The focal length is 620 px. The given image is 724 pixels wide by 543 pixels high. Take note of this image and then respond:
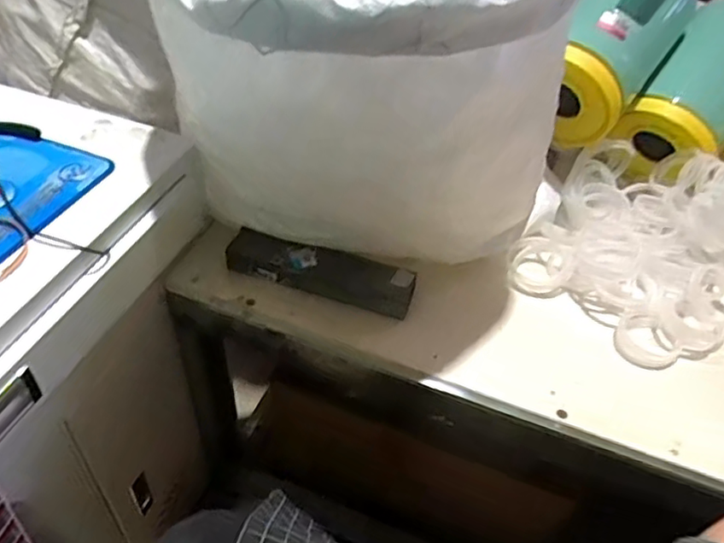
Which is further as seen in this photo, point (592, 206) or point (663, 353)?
point (592, 206)

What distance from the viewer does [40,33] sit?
865 millimetres

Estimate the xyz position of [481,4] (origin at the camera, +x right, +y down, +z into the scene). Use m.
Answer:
(0.076, -0.169, 0.397)

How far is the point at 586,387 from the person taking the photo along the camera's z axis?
0.60 meters

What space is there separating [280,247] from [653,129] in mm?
518

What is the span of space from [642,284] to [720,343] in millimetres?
92

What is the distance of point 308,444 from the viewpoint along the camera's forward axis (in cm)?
90.1

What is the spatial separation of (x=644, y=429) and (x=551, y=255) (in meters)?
0.21

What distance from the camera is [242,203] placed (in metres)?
0.62

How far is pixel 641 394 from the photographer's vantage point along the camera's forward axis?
24.13 inches

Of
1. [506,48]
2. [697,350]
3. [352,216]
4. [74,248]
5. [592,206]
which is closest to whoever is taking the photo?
[506,48]

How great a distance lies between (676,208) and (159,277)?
1.957ft

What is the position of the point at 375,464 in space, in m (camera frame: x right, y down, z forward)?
(0.018, 0.278, 0.888)

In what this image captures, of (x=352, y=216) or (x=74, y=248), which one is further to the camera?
(x=352, y=216)

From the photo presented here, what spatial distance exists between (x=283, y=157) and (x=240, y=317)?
0.615 feet

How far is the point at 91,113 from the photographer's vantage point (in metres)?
0.64

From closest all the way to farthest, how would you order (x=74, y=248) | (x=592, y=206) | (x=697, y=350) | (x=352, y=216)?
(x=74, y=248), (x=352, y=216), (x=697, y=350), (x=592, y=206)

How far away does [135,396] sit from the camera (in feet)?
2.33

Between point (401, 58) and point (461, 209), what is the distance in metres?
0.19

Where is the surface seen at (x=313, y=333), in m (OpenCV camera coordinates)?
(-0.048, 0.061, 0.600)

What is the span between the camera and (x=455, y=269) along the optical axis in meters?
0.68

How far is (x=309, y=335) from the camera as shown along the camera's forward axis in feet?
1.99

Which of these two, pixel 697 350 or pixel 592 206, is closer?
pixel 697 350
